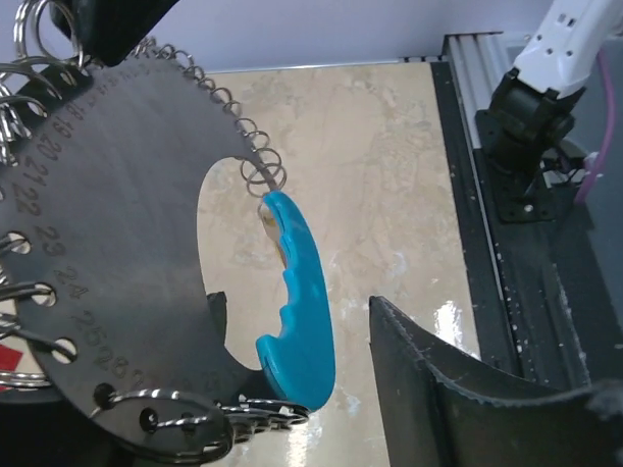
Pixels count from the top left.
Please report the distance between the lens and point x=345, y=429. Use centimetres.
40.7 cm.

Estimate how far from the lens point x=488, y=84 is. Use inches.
25.1 in.

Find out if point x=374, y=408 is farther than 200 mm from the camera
Yes.

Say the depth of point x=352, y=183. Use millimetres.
569 mm.

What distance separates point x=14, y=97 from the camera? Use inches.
3.3 in.

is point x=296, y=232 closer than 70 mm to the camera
No.

